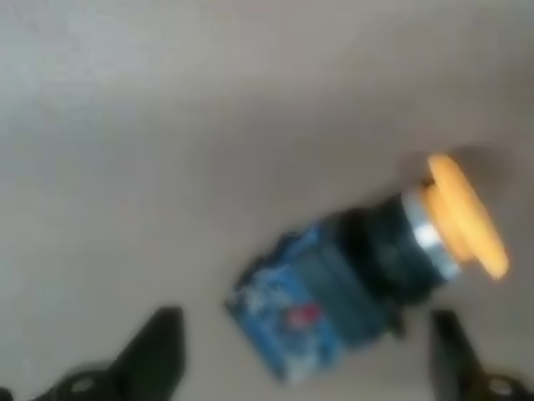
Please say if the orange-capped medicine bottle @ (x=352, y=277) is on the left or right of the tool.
right
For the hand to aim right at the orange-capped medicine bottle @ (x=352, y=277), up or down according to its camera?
up
